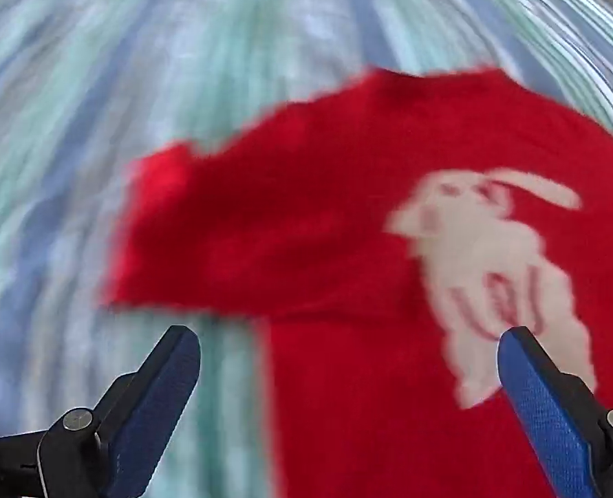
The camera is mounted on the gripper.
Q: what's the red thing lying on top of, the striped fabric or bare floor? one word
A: fabric
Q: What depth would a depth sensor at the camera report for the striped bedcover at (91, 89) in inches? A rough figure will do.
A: 16 inches
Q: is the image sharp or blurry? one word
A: blurry
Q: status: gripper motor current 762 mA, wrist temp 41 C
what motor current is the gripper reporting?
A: 762 mA
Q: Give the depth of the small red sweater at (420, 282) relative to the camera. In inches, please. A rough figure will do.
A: 11 inches
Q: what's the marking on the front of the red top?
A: a white animal figure
